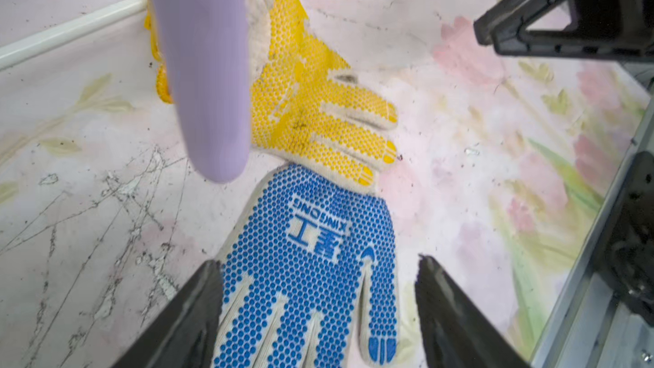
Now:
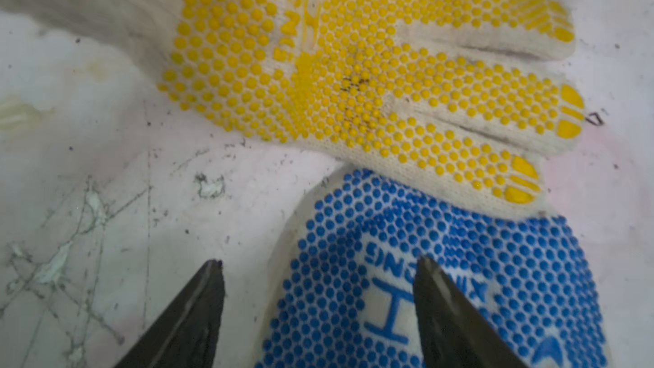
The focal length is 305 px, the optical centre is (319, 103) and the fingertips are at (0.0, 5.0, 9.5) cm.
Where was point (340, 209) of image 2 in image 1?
[284, 181]
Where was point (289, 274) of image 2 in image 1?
[255, 207]
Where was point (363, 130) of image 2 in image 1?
[300, 147]
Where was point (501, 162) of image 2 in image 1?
[358, 167]
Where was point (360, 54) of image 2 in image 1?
[303, 113]
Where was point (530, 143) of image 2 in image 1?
[372, 163]
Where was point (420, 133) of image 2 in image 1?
[325, 150]
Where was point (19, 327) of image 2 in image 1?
[105, 214]
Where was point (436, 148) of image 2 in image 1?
[331, 158]
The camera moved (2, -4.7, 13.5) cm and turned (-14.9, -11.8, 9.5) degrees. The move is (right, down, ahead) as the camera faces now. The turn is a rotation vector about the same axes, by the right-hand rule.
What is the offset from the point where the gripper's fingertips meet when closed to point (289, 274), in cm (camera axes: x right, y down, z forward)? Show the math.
Same point in image 1: (255, 207)
Lens distortion: small
With the camera's turn undone = (255, 207) rotated by (14.9, 11.8, -9.5) degrees = (331, 126)
Disparity in y = 126 − 274 = -148 px
Pixels from centre = 126 − 103 = 23 px
Depth = (focal length × move down − pixels from centre × move ahead) ÷ disparity = (305 × (-4.7) − 23 × 13.5) ÷ (-148) = (-1433.5 − 310.5) ÷ (-148) = -1744 ÷ (-148) = 11.8 cm
Right of the camera ≈ -1.1 cm
Down from the camera ≈ 6.2 cm
Offset = (right, down, depth) − fingertips = (-1.1, 6.2, 11.8) − (0.0, 5.0, 9.5) = (-1.1, 1.2, 2.3) cm
Between the fingers? no
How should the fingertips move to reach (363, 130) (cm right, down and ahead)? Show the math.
Same point in image 1: (300, 147)
Lens distortion: small, but non-square pixels can throw off triangulation
Depth by eye ≈ 11.9 cm
Right of the camera = (x − centre x) × depth ÷ focal length = (363 − 319) × 11.9 ÷ 305 = 1.7 cm
Down from the camera = (y − centre y) × depth ÷ focal length = (130 − 103) × 11.9 ÷ 305 = 1.1 cm
Offset = (right, down, depth) − fingertips = (1.7, 1.1, 11.9) − (0.0, 5.0, 9.5) = (1.7, -3.9, 2.4) cm
Between the fingers? no
